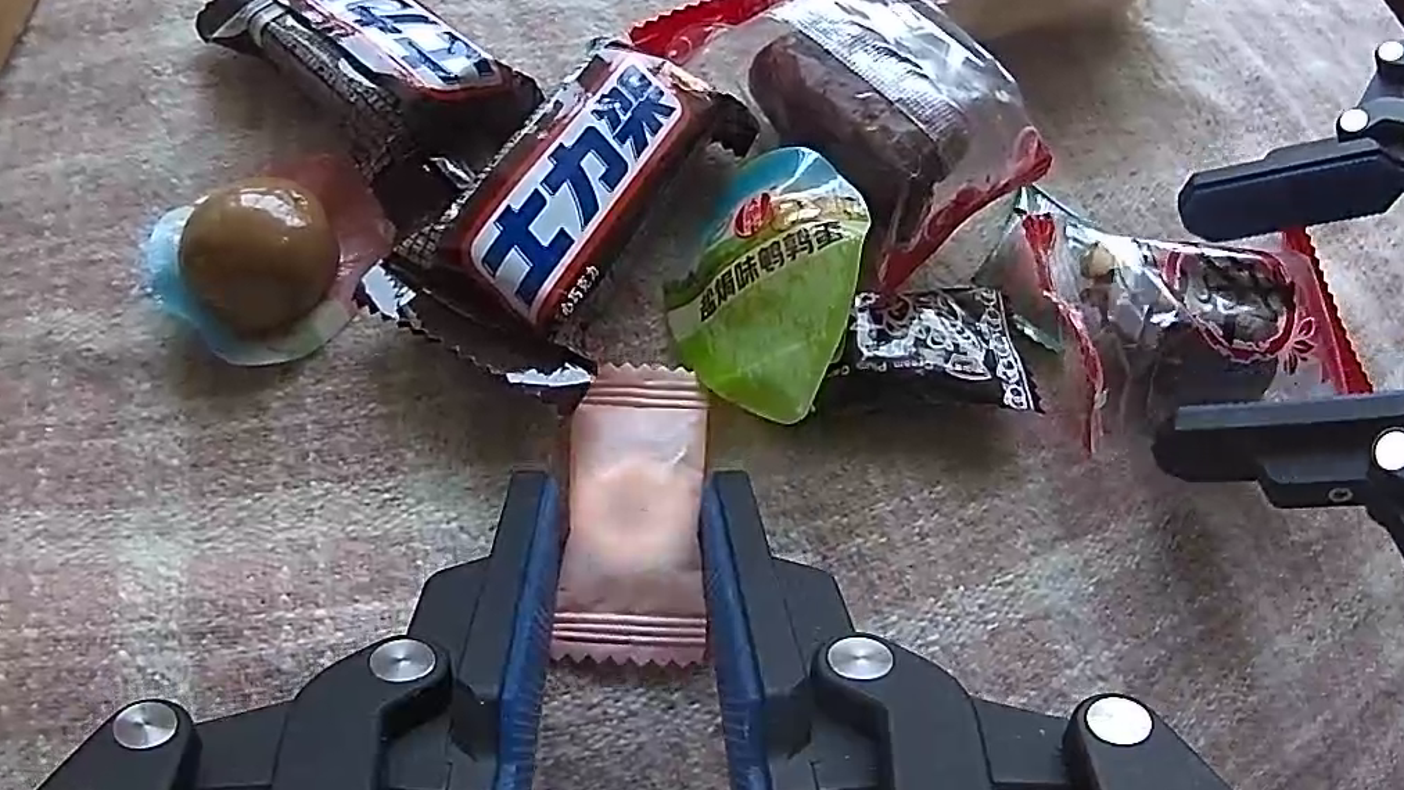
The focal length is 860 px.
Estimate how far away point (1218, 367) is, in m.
0.14
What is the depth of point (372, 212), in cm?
15.1
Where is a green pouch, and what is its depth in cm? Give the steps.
Pixel: (765, 286)
Edges: (716, 397), (825, 161)
Size in the image = √((825 − 716)² + (397 − 161)²) = 260 px
Physical size ≈ 4.5 cm
Distance = focal length × physical size ÷ size in the image = 860 × 4.5 ÷ 260 = 14.9 cm
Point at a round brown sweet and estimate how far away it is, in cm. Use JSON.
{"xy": [259, 251], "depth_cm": 13.1}
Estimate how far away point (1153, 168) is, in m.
0.20
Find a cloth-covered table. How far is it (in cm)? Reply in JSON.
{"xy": [90, 604], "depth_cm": 10.6}
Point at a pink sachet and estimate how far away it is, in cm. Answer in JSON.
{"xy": [631, 548], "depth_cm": 11.9}
